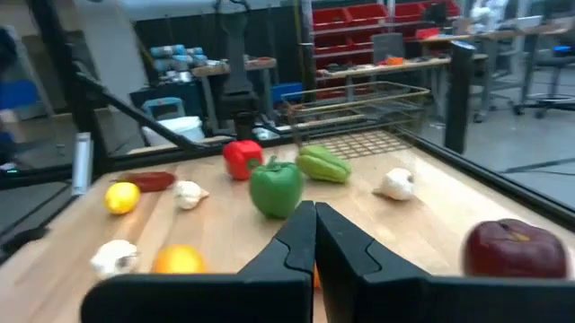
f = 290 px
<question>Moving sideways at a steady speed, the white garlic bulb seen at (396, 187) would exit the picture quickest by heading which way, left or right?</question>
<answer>right</answer>
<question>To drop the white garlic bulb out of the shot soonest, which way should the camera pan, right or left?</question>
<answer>left</answer>
